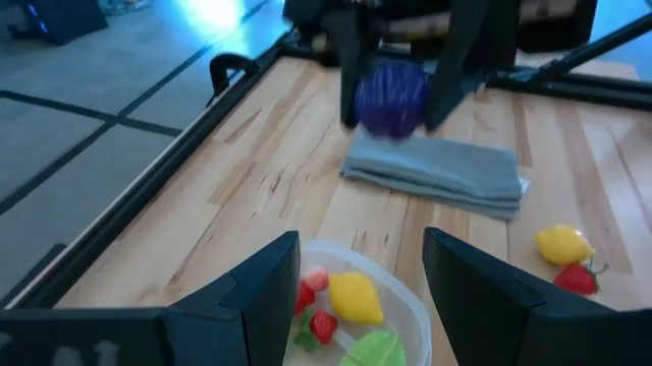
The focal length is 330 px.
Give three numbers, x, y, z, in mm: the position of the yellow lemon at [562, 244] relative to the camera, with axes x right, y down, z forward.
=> (252, 63, 352)
